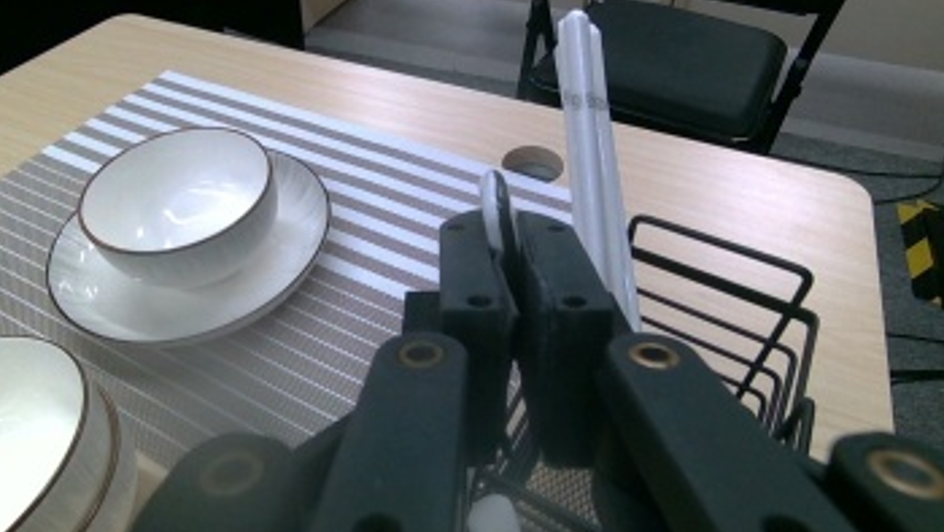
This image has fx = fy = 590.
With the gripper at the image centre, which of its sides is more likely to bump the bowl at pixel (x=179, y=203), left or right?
Left.

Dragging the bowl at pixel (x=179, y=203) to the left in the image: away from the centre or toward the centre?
Away from the centre.

